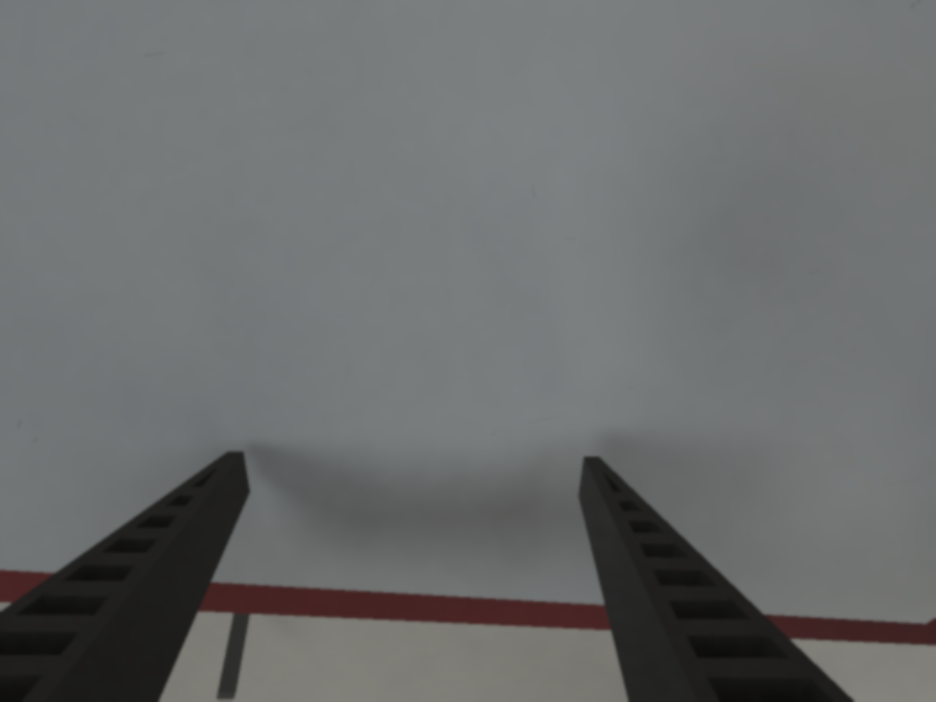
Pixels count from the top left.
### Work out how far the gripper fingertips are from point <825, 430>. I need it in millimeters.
142

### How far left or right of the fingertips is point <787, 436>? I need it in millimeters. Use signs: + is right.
+124

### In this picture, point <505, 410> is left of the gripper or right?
right

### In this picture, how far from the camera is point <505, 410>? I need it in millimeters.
160

